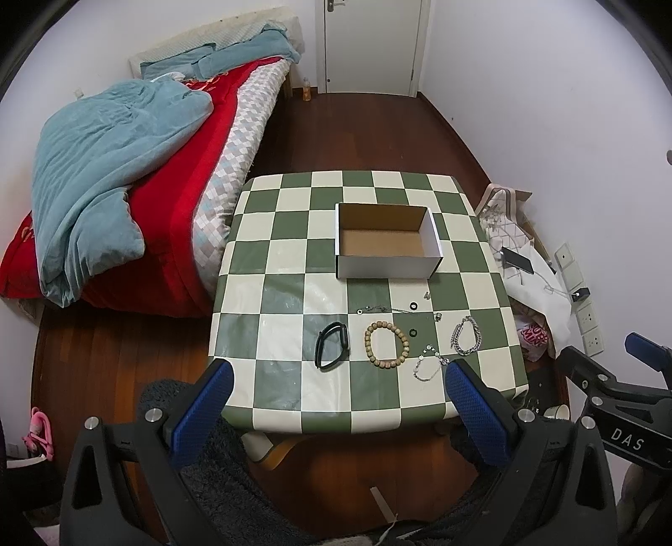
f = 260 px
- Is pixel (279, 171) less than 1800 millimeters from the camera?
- yep
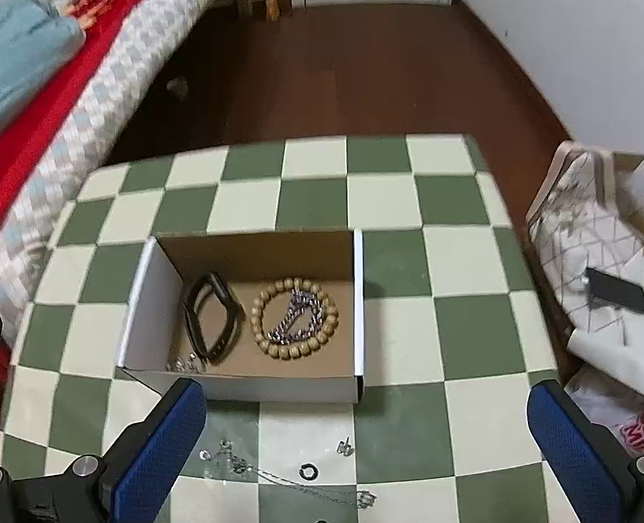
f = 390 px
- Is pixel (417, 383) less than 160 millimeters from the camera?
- nope
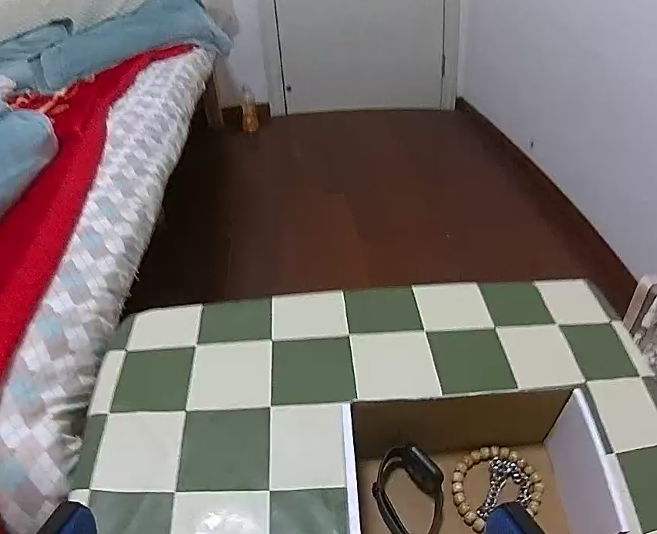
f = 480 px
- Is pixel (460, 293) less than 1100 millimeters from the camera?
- yep
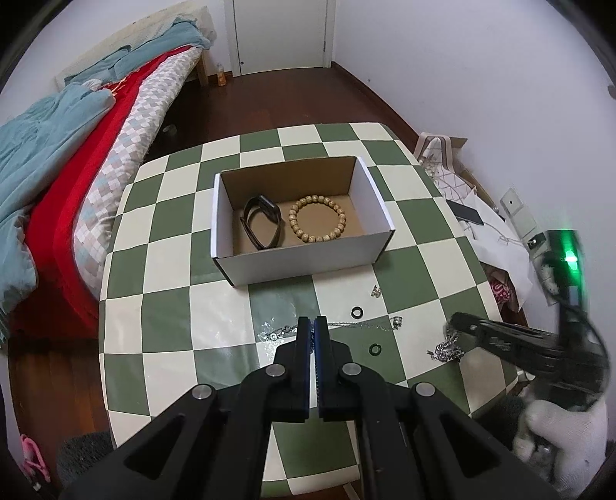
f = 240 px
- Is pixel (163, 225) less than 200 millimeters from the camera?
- nope
